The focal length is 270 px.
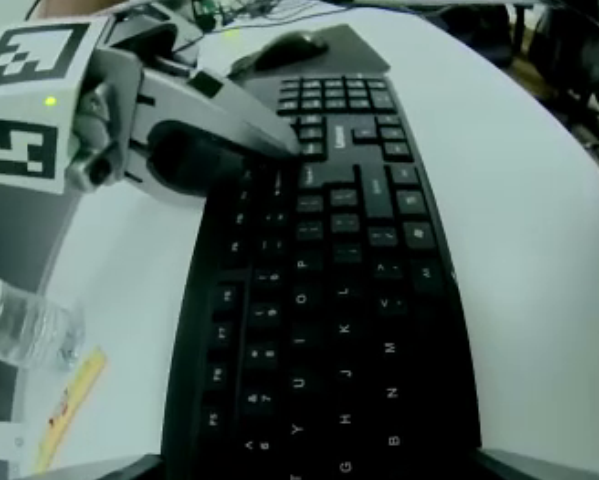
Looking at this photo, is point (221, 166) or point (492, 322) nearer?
point (492, 322)

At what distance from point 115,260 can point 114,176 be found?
11.0 cm

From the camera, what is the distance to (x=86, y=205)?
36.1cm

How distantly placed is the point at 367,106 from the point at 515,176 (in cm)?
11.8

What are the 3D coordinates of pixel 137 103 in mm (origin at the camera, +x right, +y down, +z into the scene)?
(-86, -78, 140)

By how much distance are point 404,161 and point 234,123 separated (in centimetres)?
10.1

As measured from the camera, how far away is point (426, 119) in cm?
22.9

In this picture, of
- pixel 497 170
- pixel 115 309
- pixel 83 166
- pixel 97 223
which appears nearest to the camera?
pixel 83 166

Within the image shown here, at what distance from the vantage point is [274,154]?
166 mm

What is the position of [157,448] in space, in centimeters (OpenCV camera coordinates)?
(-9.5, 12.6, 13.3)

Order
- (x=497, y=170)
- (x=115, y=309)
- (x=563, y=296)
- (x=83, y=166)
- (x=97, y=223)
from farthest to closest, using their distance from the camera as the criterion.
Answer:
(x=97, y=223), (x=115, y=309), (x=497, y=170), (x=83, y=166), (x=563, y=296)

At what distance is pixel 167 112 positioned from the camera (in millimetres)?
143

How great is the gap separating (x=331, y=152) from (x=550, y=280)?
150mm

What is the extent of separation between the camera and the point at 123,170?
18.1 cm

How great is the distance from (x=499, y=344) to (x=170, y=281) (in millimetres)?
227

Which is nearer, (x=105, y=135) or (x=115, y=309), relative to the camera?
(x=105, y=135)

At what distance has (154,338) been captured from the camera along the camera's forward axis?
183 millimetres

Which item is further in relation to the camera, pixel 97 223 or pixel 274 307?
pixel 97 223

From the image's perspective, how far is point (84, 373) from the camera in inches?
7.32

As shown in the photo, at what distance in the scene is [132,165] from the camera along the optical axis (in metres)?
0.18

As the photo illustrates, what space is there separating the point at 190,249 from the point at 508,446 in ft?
0.81

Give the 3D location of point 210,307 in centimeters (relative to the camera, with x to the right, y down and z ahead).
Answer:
(-4.4, 3.2, 13.1)

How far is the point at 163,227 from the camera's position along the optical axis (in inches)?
10.02
